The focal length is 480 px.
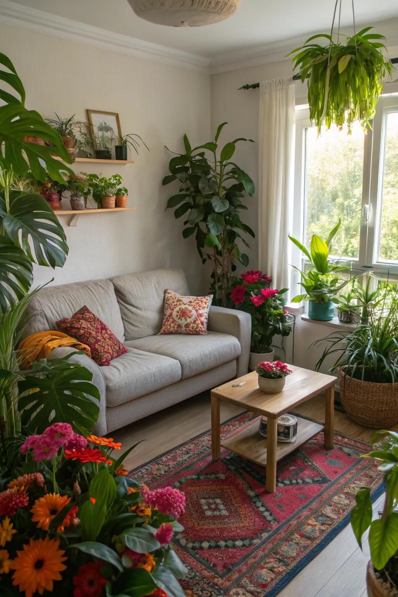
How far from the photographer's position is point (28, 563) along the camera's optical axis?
3.35ft

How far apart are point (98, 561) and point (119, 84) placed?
11.4 ft

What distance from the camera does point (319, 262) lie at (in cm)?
371

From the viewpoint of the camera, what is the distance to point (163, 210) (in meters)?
4.21

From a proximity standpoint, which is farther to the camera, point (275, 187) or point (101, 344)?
point (275, 187)

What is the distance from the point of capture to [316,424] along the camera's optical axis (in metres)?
2.94

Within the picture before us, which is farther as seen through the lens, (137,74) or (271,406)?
(137,74)

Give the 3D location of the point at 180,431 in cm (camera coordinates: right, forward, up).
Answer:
(-12, 315, -87)

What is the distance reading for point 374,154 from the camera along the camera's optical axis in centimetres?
350

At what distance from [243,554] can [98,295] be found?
6.59 ft

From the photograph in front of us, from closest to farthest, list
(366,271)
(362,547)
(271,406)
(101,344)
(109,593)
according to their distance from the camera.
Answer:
1. (109,593)
2. (362,547)
3. (271,406)
4. (101,344)
5. (366,271)

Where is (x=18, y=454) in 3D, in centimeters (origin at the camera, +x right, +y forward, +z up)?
(-57, 153, -49)

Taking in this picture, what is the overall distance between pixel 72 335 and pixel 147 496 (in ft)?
6.20

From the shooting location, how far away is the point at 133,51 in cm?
373

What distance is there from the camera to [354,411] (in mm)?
3191

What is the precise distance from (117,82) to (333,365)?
2.75m

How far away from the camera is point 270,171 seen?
3953 mm

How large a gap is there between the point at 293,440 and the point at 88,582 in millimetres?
1901

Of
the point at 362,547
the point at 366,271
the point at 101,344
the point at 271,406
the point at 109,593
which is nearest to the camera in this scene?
the point at 109,593

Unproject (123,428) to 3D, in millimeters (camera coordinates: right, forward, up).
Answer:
(-501, 3203, -859)

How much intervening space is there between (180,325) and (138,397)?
0.85 metres

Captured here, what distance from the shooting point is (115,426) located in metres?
2.88

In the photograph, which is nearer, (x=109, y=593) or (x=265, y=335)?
(x=109, y=593)
